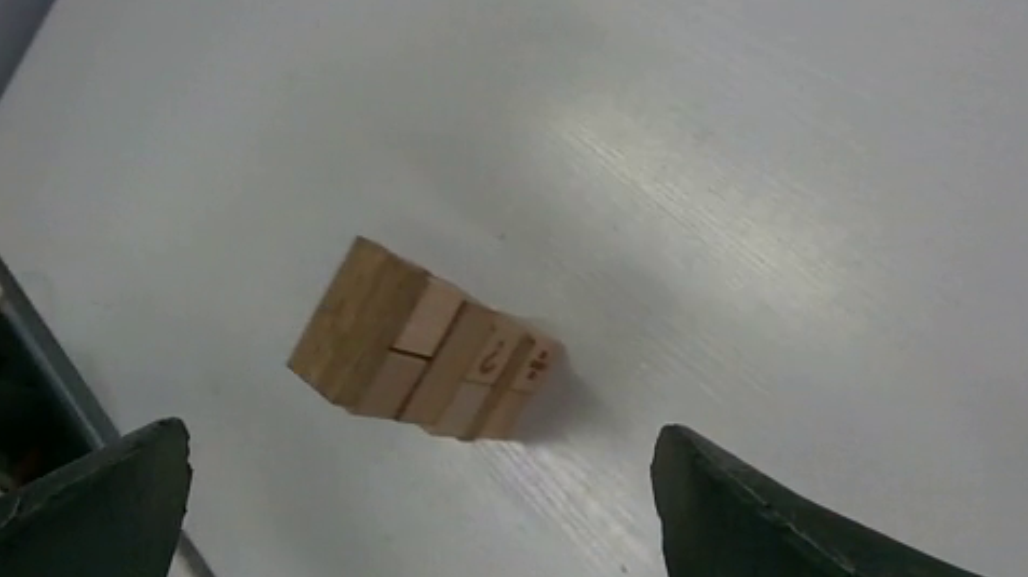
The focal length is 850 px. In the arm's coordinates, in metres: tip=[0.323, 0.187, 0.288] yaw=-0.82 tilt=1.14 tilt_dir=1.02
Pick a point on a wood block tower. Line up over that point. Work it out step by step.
Wood block tower: at (396, 344)
Going straight down, the gripper lands at: (748, 475)
Offset right in the picture ~ -0.101 m
Offset up in the picture ~ 0.048 m
Picture right, in the arm's axes = (cos(yaw), sin(yaw)) = (cos(-0.82), sin(-0.82)) = (0.682, -0.731)
Picture up, in the arm's axes = (-sin(yaw), cos(yaw)) = (0.731, 0.682)
Move = offset right * picture right + offset up * picture up = -0.101 * (0.682, -0.731) + 0.048 * (0.731, 0.682) = (-0.034, 0.107) m
New position = tip + move = (0.323, 0.187) + (-0.034, 0.107) = (0.289, 0.294) m
Length of the move = sqrt((-0.034)**2 + 0.107**2) = 0.112 m
Lined up to begin with (within 0.02 m)? 0.112 >= 0.02, so no
